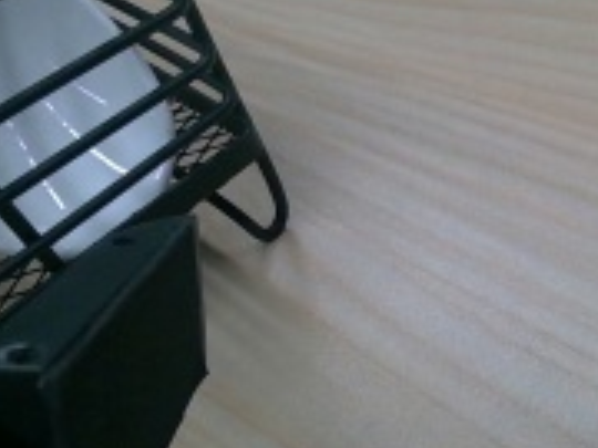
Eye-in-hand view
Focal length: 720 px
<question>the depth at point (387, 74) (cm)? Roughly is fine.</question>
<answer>~20cm</answer>
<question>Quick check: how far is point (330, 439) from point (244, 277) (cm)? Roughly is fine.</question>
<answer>~5cm</answer>
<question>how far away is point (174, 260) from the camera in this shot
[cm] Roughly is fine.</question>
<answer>~8cm</answer>
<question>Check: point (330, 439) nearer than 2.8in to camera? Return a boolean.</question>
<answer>False</answer>
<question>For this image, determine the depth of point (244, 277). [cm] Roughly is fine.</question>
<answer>~16cm</answer>
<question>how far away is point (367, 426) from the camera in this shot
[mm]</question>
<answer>~132mm</answer>
